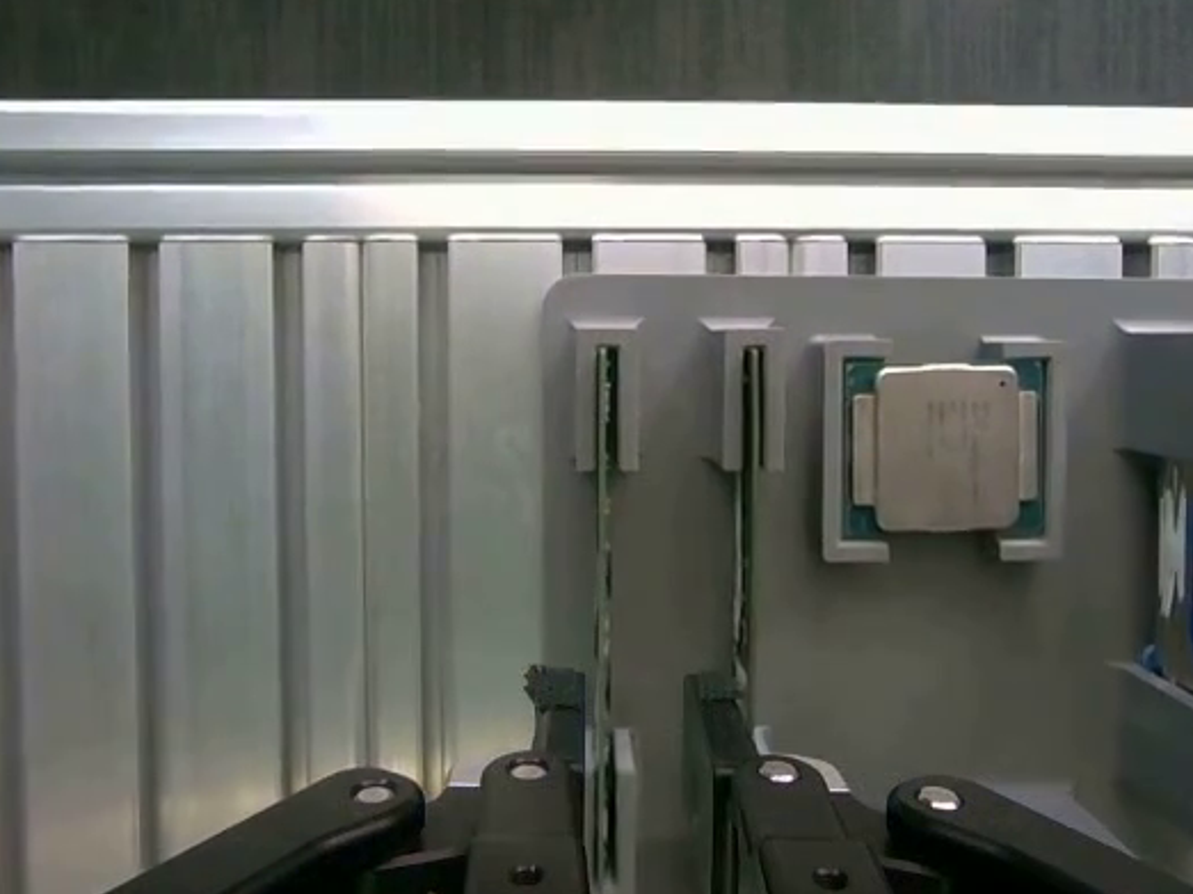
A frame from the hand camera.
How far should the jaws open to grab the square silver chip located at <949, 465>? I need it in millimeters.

38 mm.

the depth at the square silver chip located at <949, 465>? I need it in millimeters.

232 mm.

